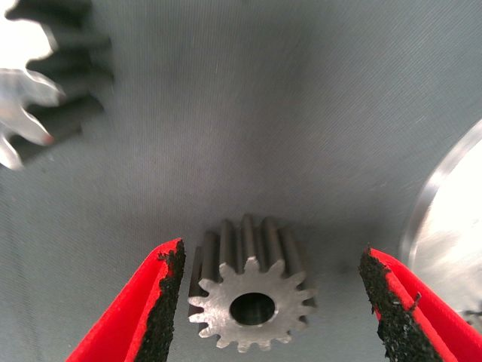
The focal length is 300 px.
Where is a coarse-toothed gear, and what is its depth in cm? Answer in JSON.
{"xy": [38, 29], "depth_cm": 5.9}
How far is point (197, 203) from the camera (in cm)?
10.7
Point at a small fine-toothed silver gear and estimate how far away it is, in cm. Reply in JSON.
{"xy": [243, 264], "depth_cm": 9.2}
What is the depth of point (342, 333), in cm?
14.3
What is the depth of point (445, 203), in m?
0.110
